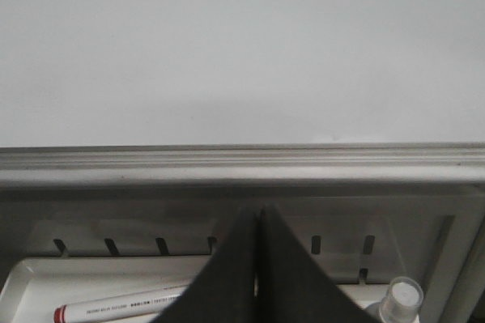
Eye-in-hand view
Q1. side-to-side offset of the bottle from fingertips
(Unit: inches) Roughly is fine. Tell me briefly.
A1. Around 3 inches to the right.

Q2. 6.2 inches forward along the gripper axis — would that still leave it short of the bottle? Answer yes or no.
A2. No.

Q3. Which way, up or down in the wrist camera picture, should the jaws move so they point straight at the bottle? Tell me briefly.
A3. Should be down.

